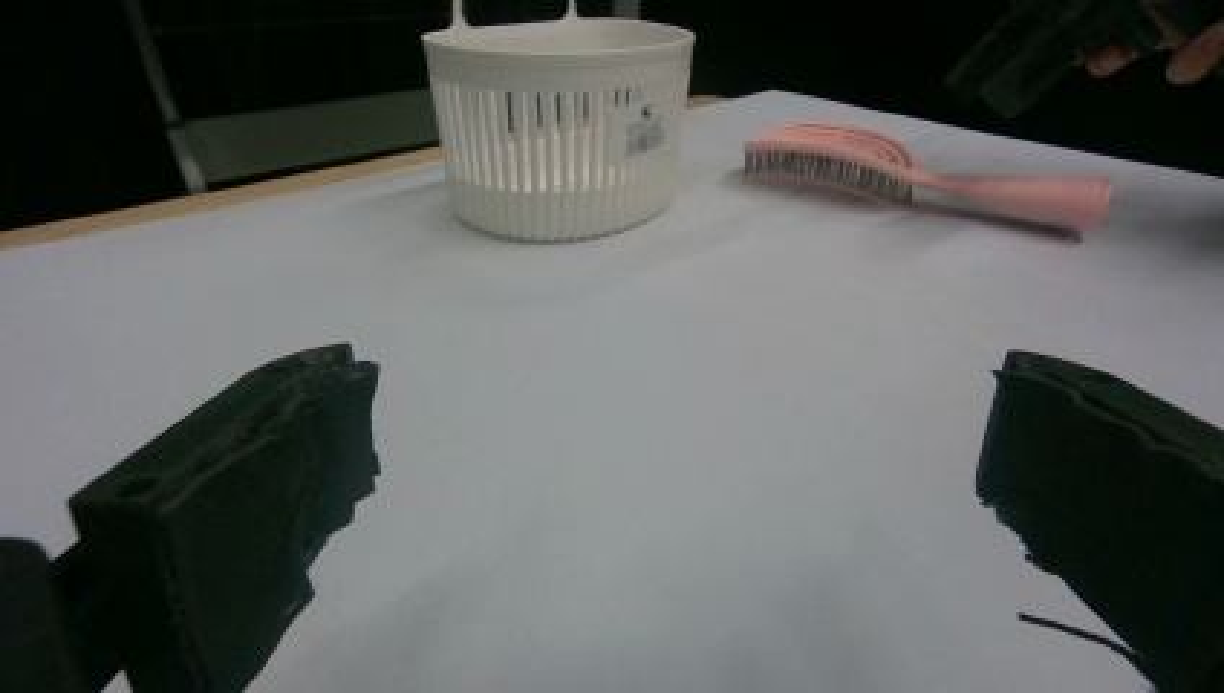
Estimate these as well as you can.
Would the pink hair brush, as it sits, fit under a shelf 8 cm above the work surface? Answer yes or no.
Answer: yes
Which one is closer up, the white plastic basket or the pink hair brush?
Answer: white plastic basket
